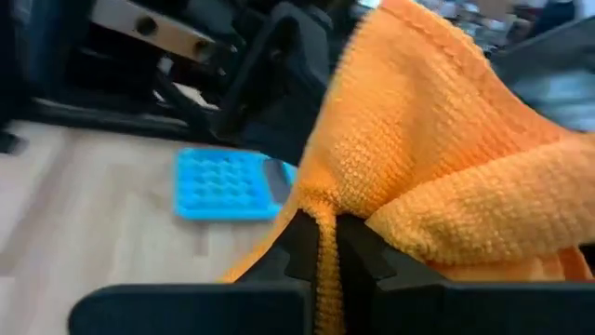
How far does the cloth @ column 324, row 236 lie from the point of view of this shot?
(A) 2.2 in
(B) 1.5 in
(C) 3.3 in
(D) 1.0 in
(C)
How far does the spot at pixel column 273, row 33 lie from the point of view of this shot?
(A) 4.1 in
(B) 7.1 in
(A)
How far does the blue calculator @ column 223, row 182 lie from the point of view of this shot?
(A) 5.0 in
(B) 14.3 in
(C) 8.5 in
(B)
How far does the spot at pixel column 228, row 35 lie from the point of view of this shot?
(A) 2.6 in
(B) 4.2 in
(B)
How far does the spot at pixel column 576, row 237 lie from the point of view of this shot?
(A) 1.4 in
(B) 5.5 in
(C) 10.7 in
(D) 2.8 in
(D)
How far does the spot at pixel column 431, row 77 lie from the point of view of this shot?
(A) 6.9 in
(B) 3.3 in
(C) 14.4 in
(B)
